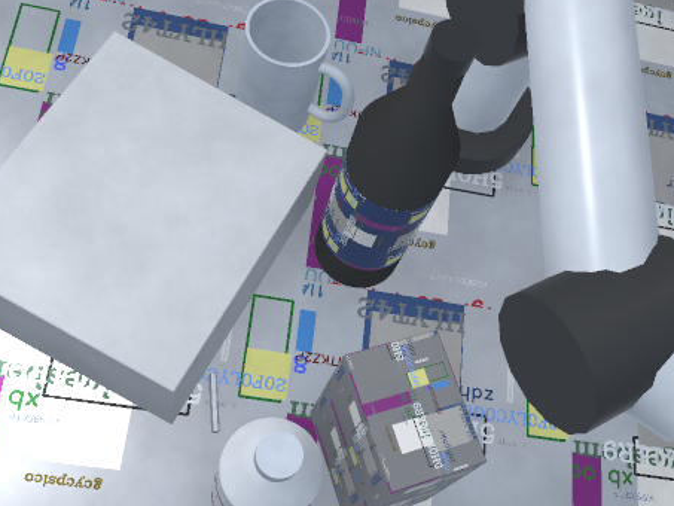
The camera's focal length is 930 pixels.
I'm trying to figure out if the surface at (180, 40) or the box seen at (131, 225) is closer to the camera. Which?
(A) the box seen at (131, 225)
(B) the surface at (180, 40)
Answer:
A
Looking at this photo, what's the depth of the bottle seen at (396, 164)?
(A) 0.62 m
(B) 0.37 m
Answer:
A
What depth does the camera see the surface at (174, 301) at?
(A) 1.84 m
(B) 0.67 m
(C) 1.11 m
(D) 0.41 m
Answer:
B
